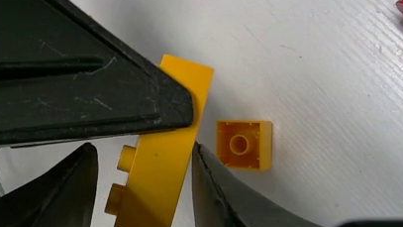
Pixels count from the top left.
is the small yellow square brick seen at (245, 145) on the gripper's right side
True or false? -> true
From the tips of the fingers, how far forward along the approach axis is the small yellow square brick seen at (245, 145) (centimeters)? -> 6 cm or so.
